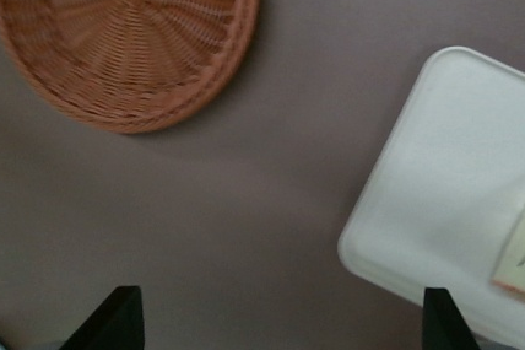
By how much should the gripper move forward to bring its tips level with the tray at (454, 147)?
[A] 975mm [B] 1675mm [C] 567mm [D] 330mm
[D] 330mm
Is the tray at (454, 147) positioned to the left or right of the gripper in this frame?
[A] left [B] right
[B] right
